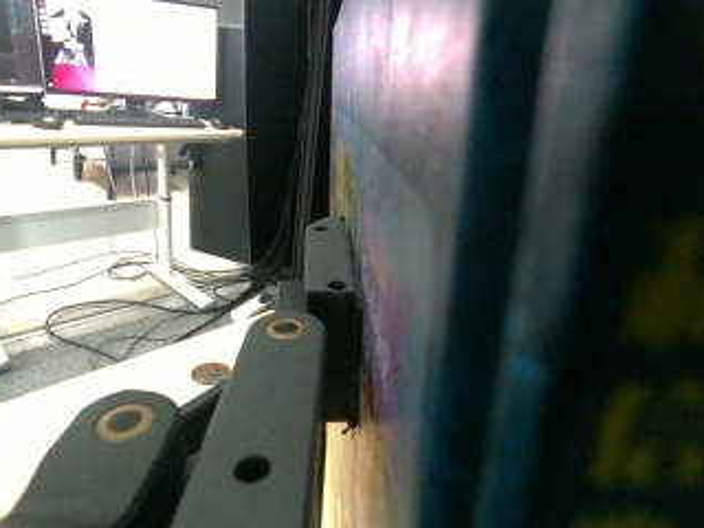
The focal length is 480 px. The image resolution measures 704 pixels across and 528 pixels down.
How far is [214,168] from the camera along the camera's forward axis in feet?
6.620

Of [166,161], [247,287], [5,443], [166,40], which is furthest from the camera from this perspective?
[247,287]

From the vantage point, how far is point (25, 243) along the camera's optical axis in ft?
5.712

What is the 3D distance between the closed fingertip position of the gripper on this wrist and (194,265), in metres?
2.428

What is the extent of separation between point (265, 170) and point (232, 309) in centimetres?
60.3

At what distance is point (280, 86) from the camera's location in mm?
1776

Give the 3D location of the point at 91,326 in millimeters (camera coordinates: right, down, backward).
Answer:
(-999, 240, -1788)

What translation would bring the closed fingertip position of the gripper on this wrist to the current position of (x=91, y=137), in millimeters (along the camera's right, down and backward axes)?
(-793, -389, -1294)

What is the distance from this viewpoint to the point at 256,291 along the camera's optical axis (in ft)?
7.071

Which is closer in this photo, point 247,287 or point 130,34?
point 130,34

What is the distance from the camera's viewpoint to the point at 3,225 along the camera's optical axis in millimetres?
1661

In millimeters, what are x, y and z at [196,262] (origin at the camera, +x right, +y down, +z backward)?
(-797, -6, -2425)

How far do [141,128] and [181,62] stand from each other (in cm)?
40.5

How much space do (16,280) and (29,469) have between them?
2.030 metres

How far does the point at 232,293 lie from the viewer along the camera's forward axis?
2168 millimetres

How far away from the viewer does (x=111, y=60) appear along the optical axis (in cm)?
173.4

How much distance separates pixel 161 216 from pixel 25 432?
1.798 meters

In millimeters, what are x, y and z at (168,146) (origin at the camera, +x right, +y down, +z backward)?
(-772, -494, -1976)

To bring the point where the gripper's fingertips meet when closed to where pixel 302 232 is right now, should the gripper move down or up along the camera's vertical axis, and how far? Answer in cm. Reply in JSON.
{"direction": "up", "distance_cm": 12.7}

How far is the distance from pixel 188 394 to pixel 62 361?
130.6 centimetres

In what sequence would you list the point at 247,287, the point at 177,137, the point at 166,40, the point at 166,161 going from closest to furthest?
1. the point at 177,137
2. the point at 166,40
3. the point at 166,161
4. the point at 247,287

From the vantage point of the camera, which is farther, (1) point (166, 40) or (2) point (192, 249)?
(2) point (192, 249)

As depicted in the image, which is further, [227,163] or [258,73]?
[227,163]

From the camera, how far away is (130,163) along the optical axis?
265.4cm

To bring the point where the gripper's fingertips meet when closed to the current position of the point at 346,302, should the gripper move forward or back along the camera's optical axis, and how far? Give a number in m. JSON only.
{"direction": "back", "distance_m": 0.018}

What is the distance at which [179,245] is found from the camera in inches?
102.20
